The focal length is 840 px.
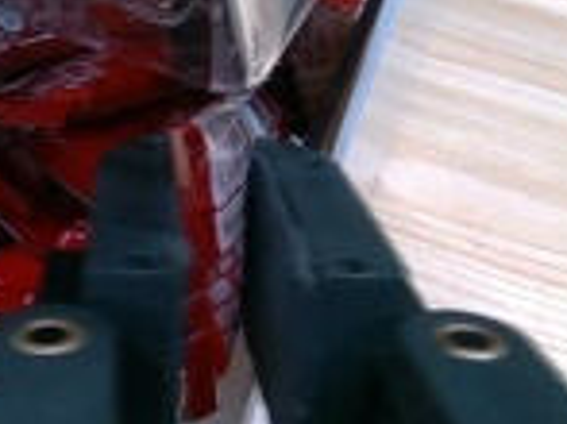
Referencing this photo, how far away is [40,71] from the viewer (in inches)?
4.07

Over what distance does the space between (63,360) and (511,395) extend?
3.5cm

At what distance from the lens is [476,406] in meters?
0.067

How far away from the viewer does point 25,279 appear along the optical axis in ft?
0.398

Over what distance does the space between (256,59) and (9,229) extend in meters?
0.054

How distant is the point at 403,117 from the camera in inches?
11.31

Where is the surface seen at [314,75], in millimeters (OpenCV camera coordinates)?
(4, -21, 128)

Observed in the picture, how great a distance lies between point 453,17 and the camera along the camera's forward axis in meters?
0.327

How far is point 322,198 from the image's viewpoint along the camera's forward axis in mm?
91

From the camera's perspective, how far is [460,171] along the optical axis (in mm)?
276

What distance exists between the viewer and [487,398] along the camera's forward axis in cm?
6.8

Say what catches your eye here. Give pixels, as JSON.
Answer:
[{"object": "single red foil sachet", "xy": [210, 225]}]

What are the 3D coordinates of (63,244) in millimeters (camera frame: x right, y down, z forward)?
(-26, 4, 98)
